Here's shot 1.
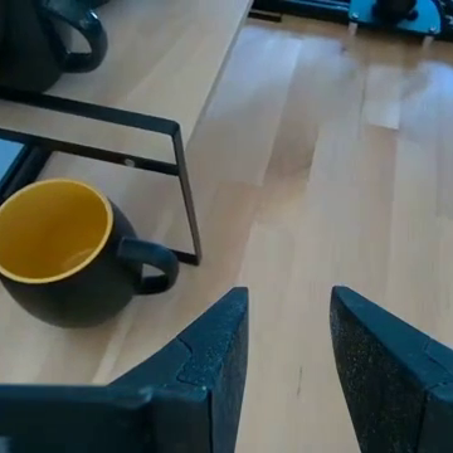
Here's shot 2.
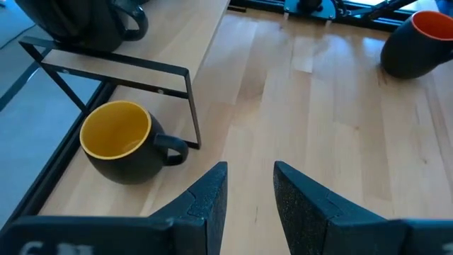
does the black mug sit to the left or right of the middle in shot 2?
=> left
